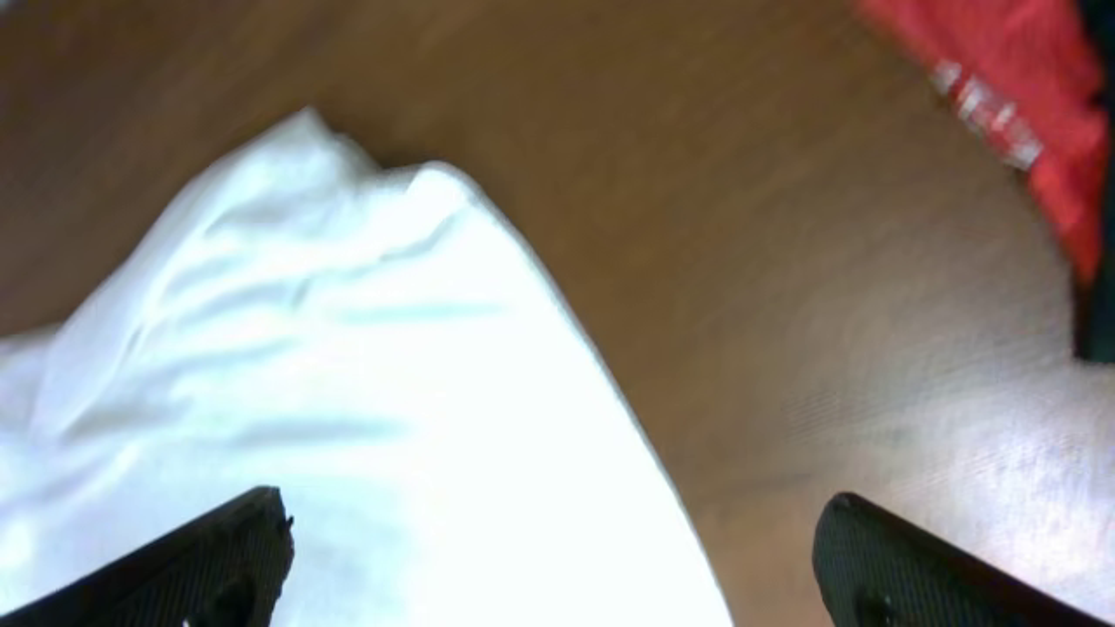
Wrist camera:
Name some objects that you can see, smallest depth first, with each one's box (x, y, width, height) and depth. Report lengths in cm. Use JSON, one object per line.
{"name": "red fabric", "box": [859, 0, 249, 284], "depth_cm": 22.1}
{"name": "white cloth", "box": [0, 111, 730, 516], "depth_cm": 30.7}

